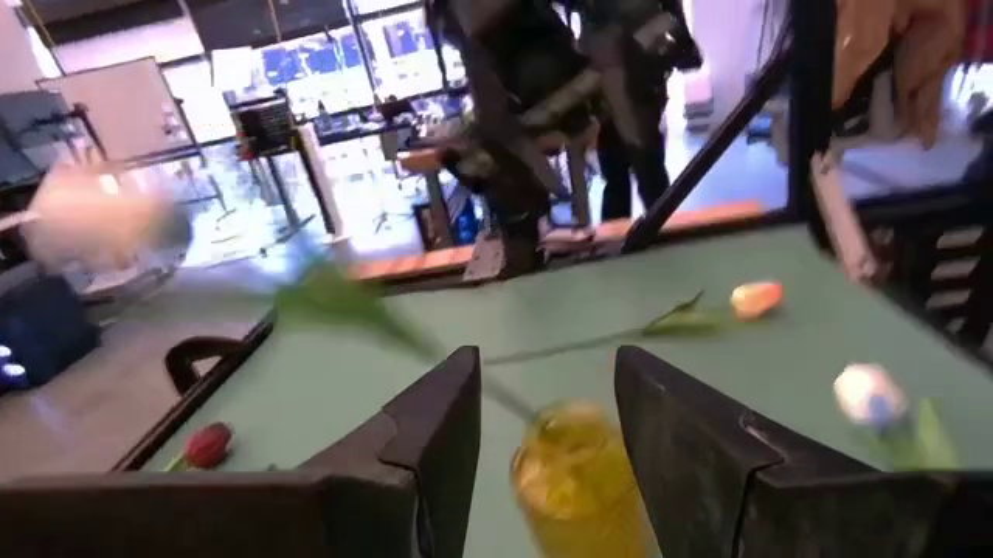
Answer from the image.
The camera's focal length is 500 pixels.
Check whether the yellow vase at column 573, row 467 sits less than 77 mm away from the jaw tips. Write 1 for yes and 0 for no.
0
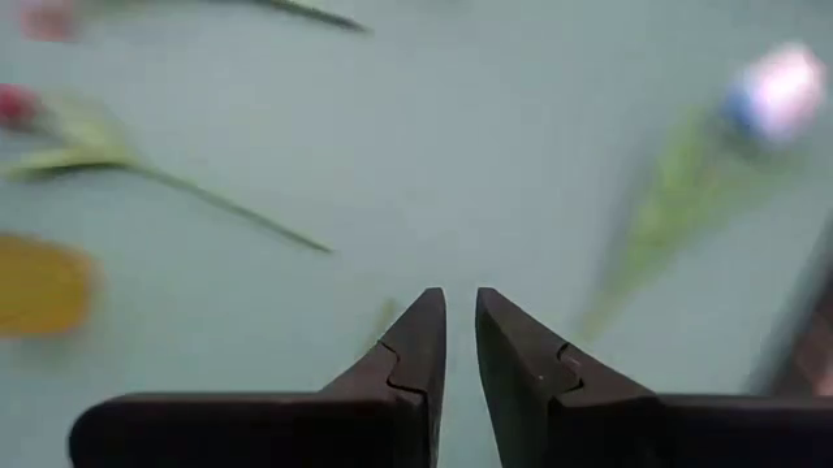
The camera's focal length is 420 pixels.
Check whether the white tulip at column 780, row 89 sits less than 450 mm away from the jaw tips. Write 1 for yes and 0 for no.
1
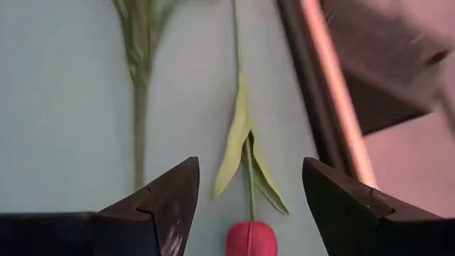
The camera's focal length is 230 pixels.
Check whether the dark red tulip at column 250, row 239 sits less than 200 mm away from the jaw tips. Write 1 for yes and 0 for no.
1
